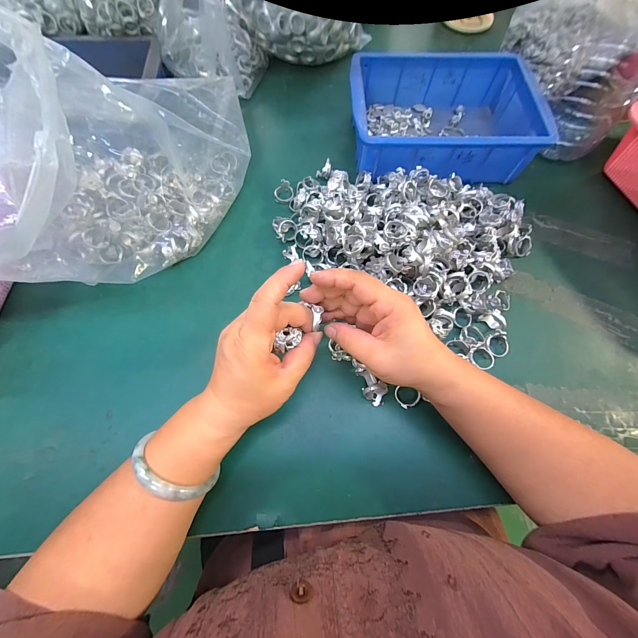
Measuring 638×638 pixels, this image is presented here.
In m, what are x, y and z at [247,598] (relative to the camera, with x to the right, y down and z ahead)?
(-0.045, 0.176, 0.182)

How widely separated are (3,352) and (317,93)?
55.5cm

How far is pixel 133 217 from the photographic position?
0.317 m

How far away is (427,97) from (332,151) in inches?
6.91

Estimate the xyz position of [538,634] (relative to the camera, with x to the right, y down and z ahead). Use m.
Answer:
(0.108, 0.155, 0.142)

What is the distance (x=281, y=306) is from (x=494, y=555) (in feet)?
0.728

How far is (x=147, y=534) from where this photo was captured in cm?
20.1

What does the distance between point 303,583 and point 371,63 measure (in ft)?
1.902

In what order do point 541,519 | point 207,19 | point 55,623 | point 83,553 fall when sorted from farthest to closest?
point 207,19 > point 541,519 > point 83,553 > point 55,623

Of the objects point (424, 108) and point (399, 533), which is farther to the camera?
point (424, 108)

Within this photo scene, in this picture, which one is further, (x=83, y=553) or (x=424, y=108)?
(x=424, y=108)

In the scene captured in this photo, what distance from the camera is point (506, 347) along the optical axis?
31.6 cm

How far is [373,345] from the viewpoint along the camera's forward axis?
22.9cm

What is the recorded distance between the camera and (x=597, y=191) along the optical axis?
0.410 m

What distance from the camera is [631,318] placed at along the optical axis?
1.098 ft

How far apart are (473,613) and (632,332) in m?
0.355

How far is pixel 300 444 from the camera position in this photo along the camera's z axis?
0.283 metres

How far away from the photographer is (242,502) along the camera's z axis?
0.261 m

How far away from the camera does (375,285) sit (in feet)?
0.715

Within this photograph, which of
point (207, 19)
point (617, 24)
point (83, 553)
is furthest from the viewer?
point (617, 24)

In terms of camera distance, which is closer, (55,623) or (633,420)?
(55,623)

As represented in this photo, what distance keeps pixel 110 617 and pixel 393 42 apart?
33.89 inches

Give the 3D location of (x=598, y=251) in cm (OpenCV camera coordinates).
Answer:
(35.3, -8.5, 36.5)
